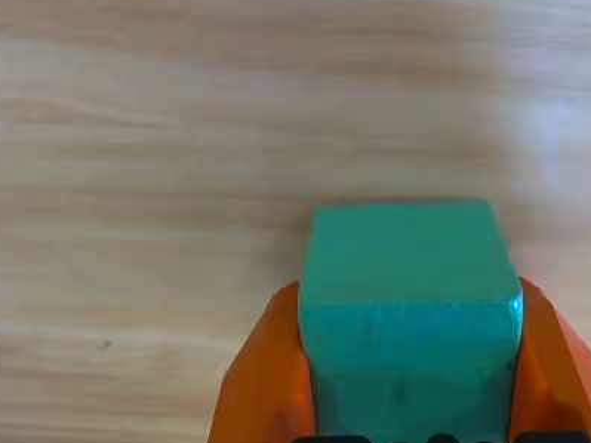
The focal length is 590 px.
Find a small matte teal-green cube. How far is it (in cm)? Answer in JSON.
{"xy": [409, 289], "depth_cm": 10.6}
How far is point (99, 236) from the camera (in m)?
0.147
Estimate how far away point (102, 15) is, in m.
0.118
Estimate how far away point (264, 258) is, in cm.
14.8
